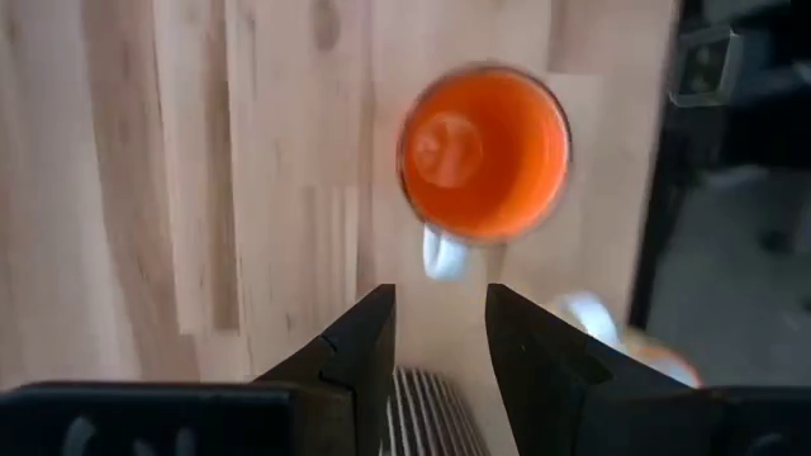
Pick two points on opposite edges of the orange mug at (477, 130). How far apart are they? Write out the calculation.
Actual size ~ 8.5 cm
Edges: (460, 68), (507, 236)
Size in the image = sqrt((507 - 460)**2 + (236 - 68)**2) = 174 px
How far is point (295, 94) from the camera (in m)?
0.278
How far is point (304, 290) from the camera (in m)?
0.310
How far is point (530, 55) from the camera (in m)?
0.291
